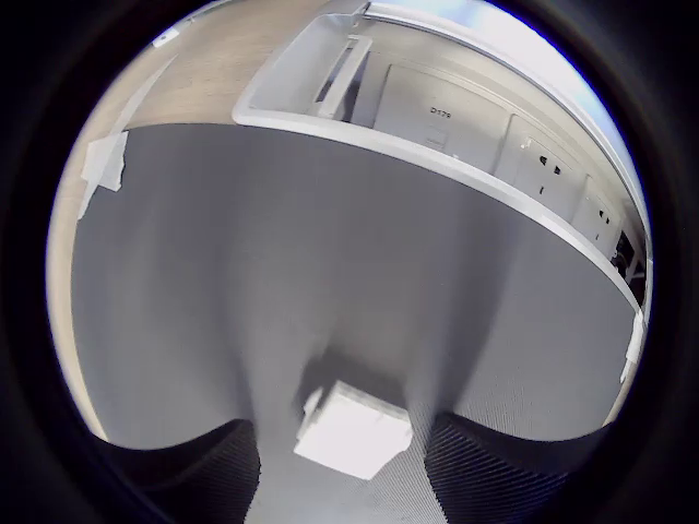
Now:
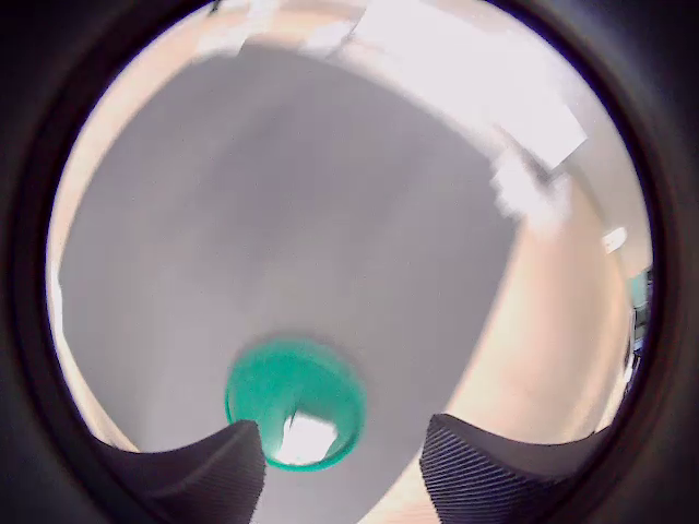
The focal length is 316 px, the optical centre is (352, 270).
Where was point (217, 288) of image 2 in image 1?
out of view
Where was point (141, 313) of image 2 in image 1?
out of view
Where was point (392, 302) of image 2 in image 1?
out of view
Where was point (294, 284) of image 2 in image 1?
out of view
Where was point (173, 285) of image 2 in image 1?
out of view
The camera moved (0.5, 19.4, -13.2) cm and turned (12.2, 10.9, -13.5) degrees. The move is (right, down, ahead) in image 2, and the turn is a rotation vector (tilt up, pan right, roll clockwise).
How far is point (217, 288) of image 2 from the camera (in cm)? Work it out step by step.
In image 1: out of view, so can't triangulate
Depth by eye ~ 16.0 cm
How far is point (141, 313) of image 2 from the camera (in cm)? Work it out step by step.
In image 1: out of view, so can't triangulate
Depth by eye ~ 14.6 cm
